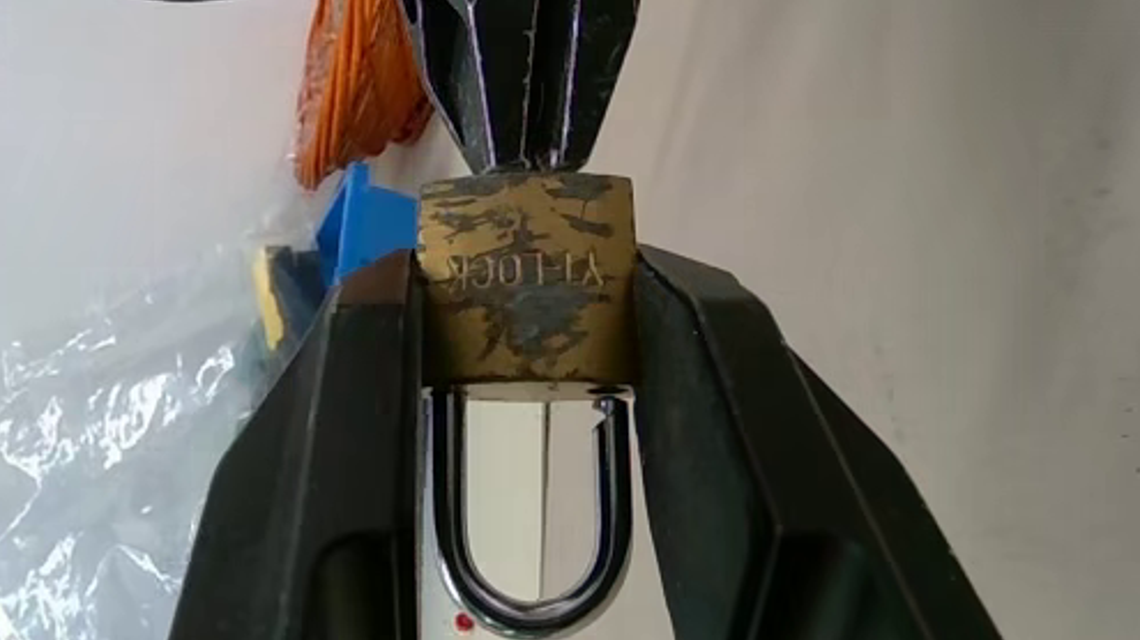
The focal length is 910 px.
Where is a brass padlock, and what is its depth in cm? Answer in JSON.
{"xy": [526, 284], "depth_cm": 9.4}
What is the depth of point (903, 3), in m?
0.181
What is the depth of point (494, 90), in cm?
9.7
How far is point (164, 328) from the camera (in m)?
0.558
